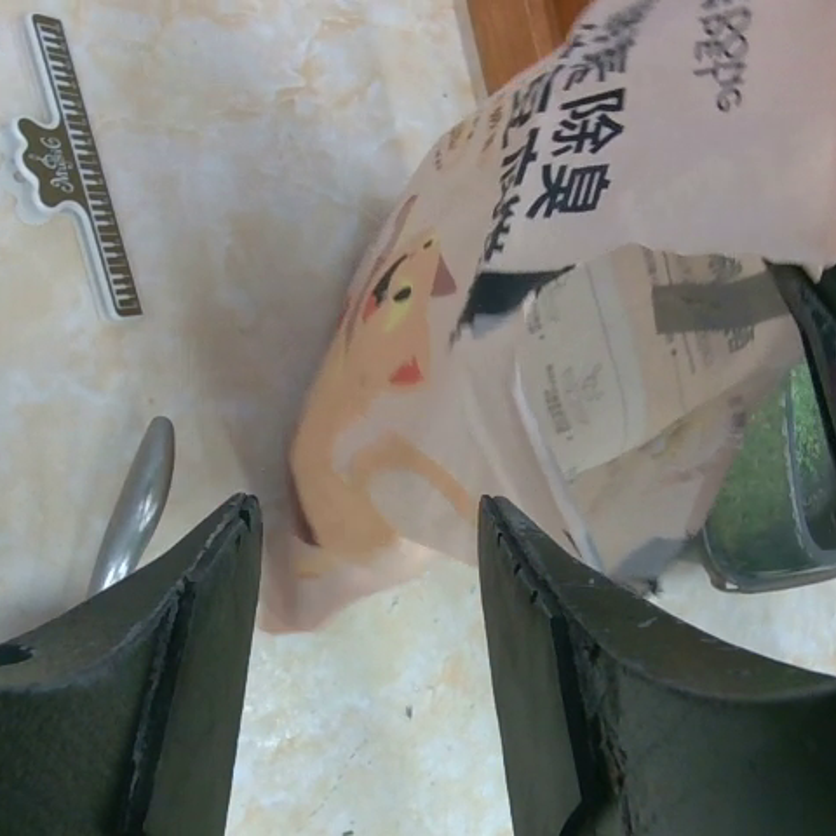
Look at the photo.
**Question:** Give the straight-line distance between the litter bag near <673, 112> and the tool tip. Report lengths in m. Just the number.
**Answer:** 0.155

